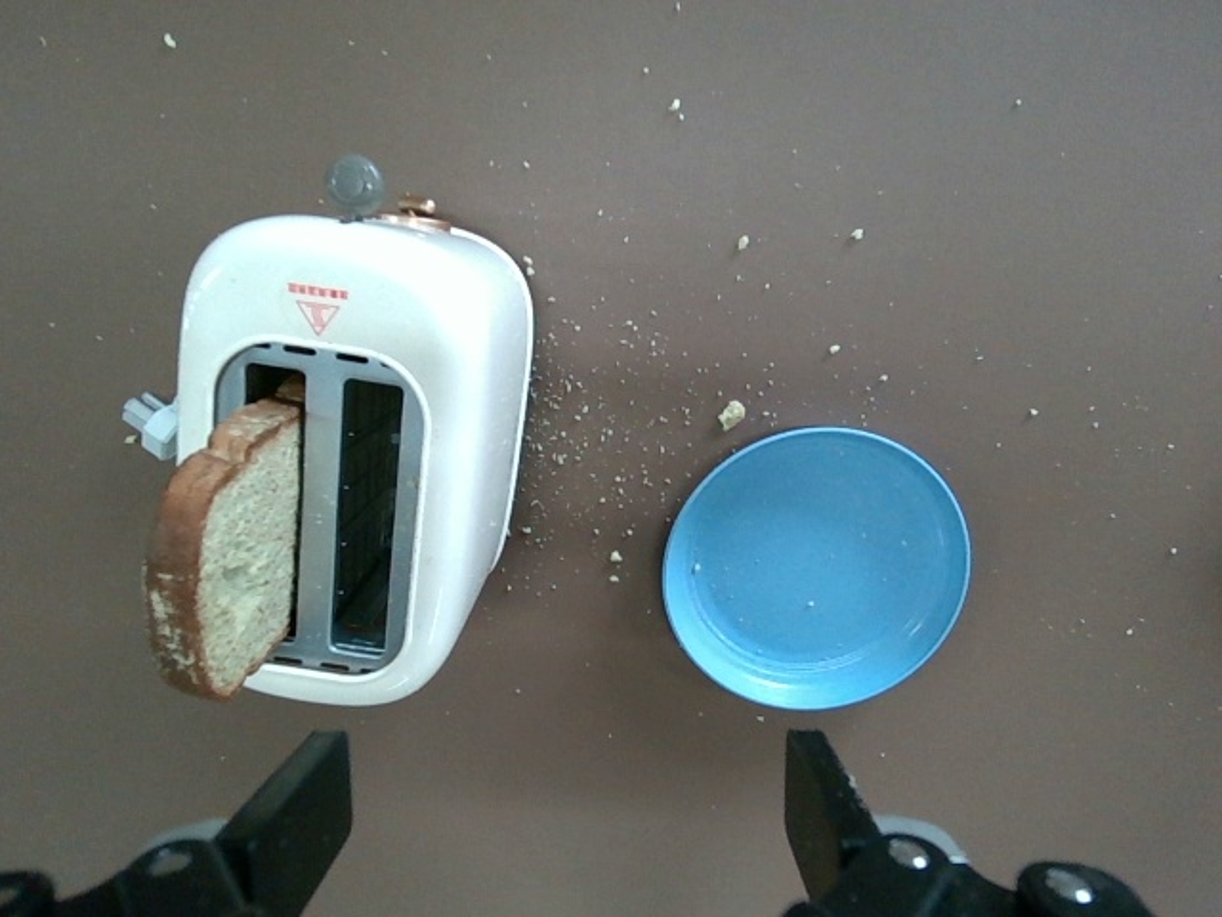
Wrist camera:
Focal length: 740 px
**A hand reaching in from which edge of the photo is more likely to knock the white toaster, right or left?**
left

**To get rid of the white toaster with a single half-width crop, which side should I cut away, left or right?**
left

